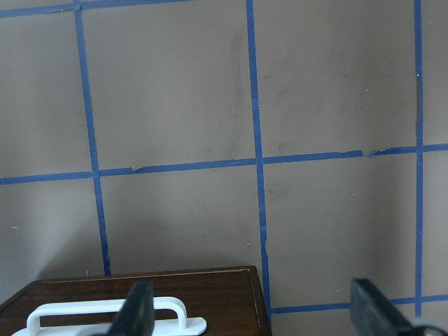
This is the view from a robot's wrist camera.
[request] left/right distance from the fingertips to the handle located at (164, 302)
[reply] About 0.076 meters to the left.
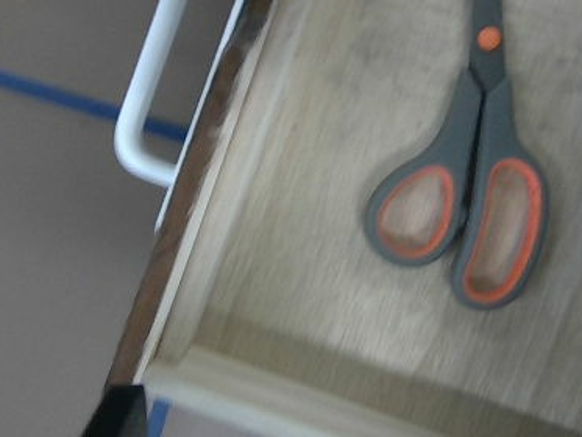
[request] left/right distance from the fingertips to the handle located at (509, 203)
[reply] About 0.076 meters to the right.
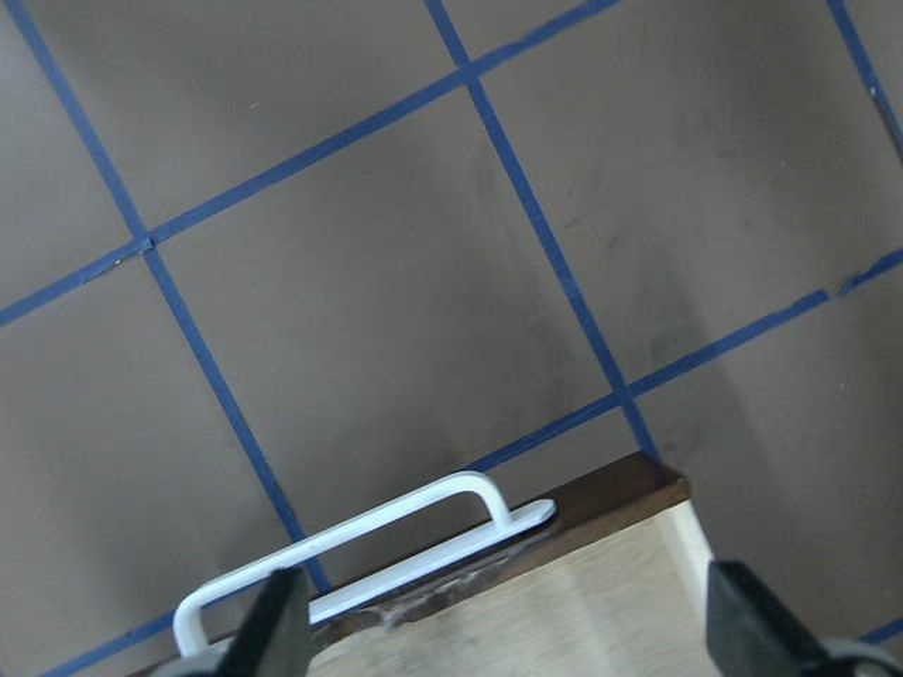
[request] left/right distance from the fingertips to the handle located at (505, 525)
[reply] About 0.011 meters to the right.
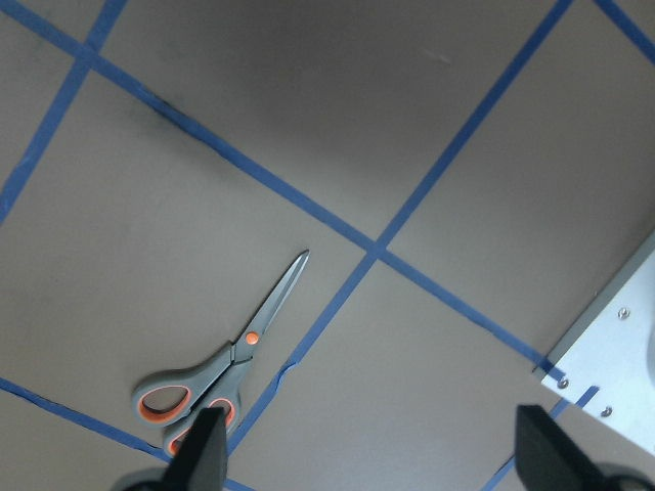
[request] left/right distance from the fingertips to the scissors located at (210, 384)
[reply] About 0.106 meters to the left.
